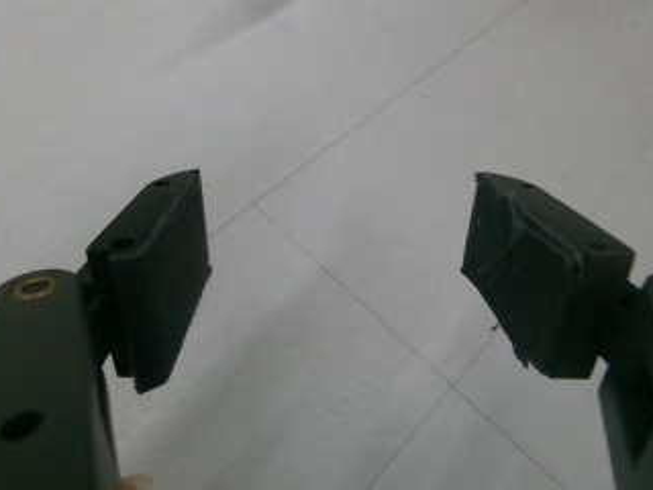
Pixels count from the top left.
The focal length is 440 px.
Input: which is nearer, the spot at pixel x=454, y=76 or the spot at pixel x=347, y=307
Use a full sentence.
Output: Weighing the spot at pixel x=454, y=76 against the spot at pixel x=347, y=307 for camera distance, the nearer is the spot at pixel x=347, y=307.
Input: How far back from the lens is the spot at pixel x=247, y=454? Roughly is fine. Use a full sentence.
Output: The distance between the camera and the spot at pixel x=247, y=454 comes out to 12 cm.
Input: What's the depth to the spot at pixel x=158, y=76? Roughly is fine. Use a full sentence.
Output: From the lens, the spot at pixel x=158, y=76 is about 20 cm away.
Input: Give me the depth of the spot at pixel x=239, y=64. Roughly is fine. Use a full sentence.
Output: The camera is separated from the spot at pixel x=239, y=64 by 20 cm.
Input: Give me the depth of the spot at pixel x=378, y=35. Roughly is fine. Use a full sentence.
Output: From the viewpoint of this photo, the spot at pixel x=378, y=35 is 22 cm away.
Input: More than 10 cm between the camera and the spot at pixel x=425, y=86? Reply YES or NO.
Output: YES
Input: Checking: how far is the spot at pixel x=239, y=64 from the spot at pixel x=454, y=76? Roughly is fine. Use a full sentence.
Output: Between the spot at pixel x=239, y=64 and the spot at pixel x=454, y=76, the distance is 10 cm.
